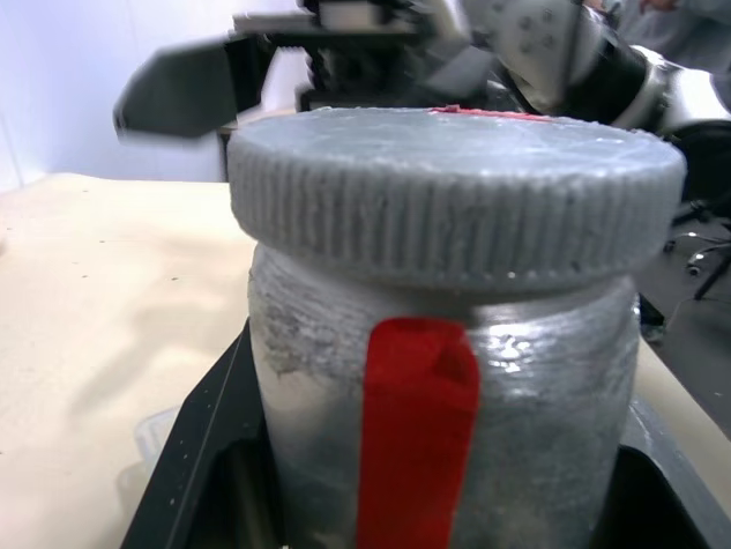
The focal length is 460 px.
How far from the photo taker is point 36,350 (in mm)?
343

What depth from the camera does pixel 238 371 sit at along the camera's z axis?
0.231ft

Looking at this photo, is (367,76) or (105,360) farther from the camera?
(105,360)

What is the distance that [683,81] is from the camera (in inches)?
10.37

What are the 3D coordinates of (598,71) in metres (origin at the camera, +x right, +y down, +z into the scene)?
(0.126, -0.110, 0.244)

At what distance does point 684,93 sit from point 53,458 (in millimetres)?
414

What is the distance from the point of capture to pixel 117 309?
40.0 centimetres

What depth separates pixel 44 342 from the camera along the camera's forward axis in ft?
1.16

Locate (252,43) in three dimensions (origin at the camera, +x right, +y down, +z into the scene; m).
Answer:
(-0.038, -0.078, 0.152)

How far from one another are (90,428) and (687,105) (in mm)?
397

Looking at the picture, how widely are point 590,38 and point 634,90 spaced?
1.94 inches

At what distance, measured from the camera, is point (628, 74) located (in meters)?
0.25

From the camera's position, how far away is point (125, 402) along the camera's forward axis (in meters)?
0.29

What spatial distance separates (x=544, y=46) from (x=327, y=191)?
0.731 ft

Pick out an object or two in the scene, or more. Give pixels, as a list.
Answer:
- red strip [415,435]

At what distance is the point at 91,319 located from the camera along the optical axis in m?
0.39

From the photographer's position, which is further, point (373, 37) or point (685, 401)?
point (685, 401)

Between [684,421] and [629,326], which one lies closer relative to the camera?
[629,326]
